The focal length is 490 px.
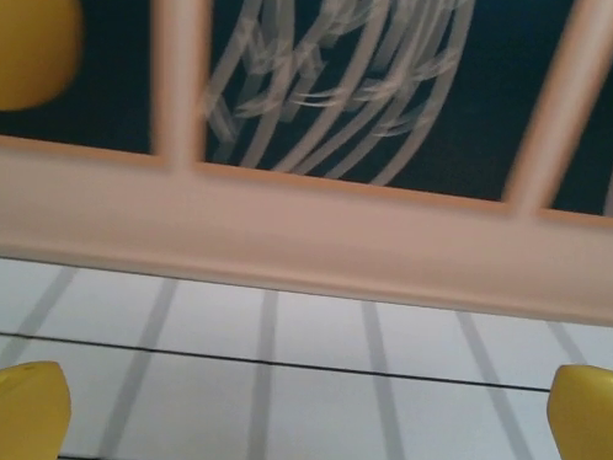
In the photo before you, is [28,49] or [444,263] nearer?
[28,49]

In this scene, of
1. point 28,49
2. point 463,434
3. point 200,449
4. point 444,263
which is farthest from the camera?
point 444,263

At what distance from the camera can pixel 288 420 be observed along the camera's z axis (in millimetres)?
368

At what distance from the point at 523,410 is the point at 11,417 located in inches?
16.56

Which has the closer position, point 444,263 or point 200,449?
point 200,449

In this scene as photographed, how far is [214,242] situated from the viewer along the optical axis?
1.689 feet

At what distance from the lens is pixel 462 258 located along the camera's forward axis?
0.523 metres

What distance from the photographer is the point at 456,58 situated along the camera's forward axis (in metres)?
0.420

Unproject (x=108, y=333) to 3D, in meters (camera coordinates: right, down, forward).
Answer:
(-0.168, 0.088, 0.414)

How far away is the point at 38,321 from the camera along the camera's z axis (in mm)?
413

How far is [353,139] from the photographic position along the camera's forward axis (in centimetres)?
45.8

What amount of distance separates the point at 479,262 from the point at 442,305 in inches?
2.46

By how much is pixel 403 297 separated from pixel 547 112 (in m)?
0.230

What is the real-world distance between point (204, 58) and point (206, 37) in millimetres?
18

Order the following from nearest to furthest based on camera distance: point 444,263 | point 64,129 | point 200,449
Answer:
point 200,449, point 64,129, point 444,263

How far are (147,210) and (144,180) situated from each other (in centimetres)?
3.5

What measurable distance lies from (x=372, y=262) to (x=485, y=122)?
182 mm

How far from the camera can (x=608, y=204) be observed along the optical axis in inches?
19.34

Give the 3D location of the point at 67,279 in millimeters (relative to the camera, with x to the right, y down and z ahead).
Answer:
(-229, 48, 464)

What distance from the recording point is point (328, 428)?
36.7 cm

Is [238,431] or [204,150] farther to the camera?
[204,150]

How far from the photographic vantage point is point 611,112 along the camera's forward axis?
444 mm

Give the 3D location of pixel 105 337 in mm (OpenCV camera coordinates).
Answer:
(-169, 90, 409)
